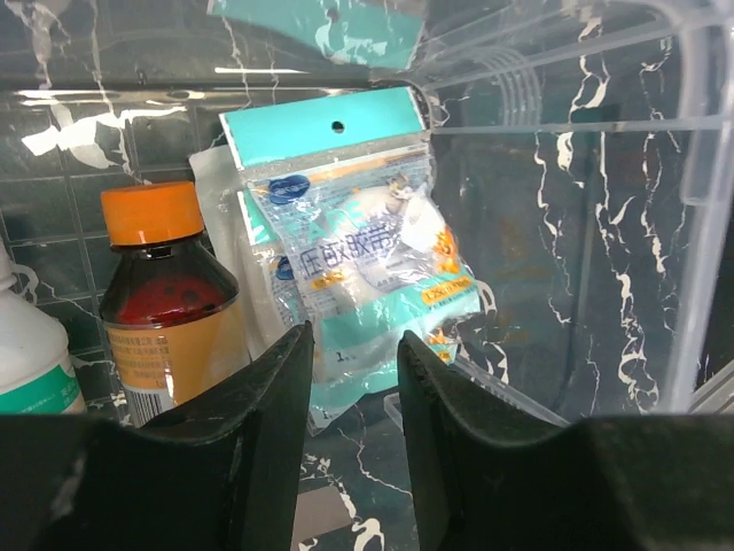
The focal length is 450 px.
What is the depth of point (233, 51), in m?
0.164
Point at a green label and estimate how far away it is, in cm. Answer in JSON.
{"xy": [52, 393], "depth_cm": 13.4}
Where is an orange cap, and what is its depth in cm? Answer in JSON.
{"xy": [156, 212], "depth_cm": 13.4}
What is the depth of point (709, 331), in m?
0.348
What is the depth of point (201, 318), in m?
0.140
